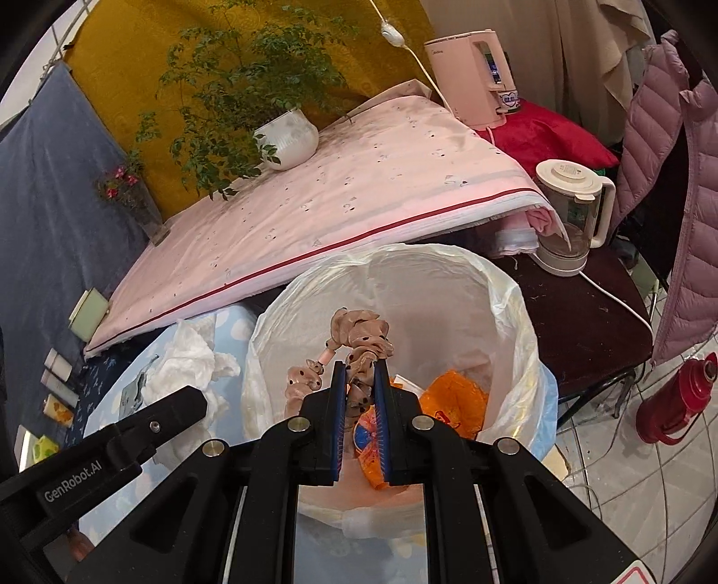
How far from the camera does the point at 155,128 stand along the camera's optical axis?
468 mm

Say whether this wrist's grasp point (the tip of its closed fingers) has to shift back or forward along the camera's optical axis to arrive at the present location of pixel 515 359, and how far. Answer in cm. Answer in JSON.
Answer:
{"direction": "forward", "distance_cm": 3.0}

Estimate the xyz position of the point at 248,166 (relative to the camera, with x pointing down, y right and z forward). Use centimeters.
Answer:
(-33.5, -27.7, 58.9)

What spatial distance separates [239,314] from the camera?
14.27 inches

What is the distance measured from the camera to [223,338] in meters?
0.33

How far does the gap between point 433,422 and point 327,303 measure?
0.790ft

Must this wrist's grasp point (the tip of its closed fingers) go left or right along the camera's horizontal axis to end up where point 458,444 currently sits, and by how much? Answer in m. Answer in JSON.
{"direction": "right", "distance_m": 0.027}

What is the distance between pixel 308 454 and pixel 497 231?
0.30m

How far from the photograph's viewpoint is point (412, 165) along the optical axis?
36.8cm

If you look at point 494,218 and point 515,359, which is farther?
point 494,218

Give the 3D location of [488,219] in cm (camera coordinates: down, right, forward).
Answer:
(-8.4, 12.9, 25.2)

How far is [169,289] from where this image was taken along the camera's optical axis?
0.43 meters

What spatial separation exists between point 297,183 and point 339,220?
25.8 cm

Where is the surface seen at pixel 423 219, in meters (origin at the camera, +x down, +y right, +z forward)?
(-0.085, 0.064, 0.272)

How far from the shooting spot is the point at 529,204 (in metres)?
0.23

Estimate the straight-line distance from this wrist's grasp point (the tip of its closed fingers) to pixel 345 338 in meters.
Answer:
0.02

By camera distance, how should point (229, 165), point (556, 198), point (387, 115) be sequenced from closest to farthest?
1. point (556, 198)
2. point (229, 165)
3. point (387, 115)

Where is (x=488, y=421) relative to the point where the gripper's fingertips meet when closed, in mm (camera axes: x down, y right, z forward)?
(66, 110, 79)

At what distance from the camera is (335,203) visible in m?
0.37

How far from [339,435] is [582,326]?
530mm

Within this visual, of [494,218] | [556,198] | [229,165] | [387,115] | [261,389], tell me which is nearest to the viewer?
[261,389]

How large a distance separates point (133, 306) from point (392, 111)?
83.7 cm

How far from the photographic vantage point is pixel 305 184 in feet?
1.60

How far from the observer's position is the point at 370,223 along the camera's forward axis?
0.29m

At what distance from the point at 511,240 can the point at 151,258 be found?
3.582ft

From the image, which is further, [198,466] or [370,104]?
[370,104]
